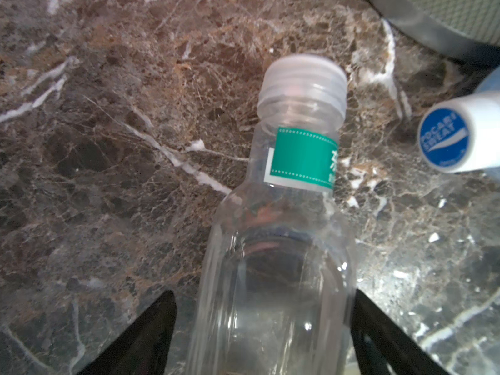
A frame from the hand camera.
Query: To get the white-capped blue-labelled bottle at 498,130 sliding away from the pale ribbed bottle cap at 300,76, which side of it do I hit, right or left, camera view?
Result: left
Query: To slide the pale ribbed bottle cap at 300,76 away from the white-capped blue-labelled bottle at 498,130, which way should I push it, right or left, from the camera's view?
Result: left
